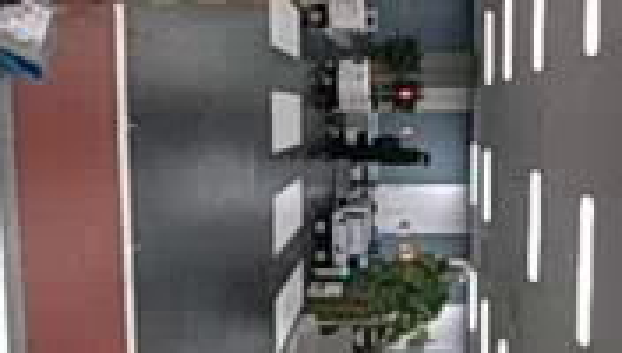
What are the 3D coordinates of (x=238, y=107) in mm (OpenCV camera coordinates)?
(-506, -482, 5403)

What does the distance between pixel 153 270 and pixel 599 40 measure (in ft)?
13.930

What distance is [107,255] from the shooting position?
3.034 meters

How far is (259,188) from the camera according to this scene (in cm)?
618.7

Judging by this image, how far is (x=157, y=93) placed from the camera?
3651mm

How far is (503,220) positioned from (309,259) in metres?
2.494

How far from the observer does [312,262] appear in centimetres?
967.0

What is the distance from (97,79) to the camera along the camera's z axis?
115.28 inches

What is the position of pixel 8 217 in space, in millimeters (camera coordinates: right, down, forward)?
(-881, 119, 2244)

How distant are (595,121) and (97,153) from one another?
4544 mm

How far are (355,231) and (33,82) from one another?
7635mm

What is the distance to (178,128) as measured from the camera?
399.6 centimetres

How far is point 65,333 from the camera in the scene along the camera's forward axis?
8.655ft

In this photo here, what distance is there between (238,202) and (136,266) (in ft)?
6.759

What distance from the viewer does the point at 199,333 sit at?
14.452 feet

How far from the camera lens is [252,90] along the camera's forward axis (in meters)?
5.984

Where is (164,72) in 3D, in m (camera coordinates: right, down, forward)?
(-0.715, -0.509, 3.772)
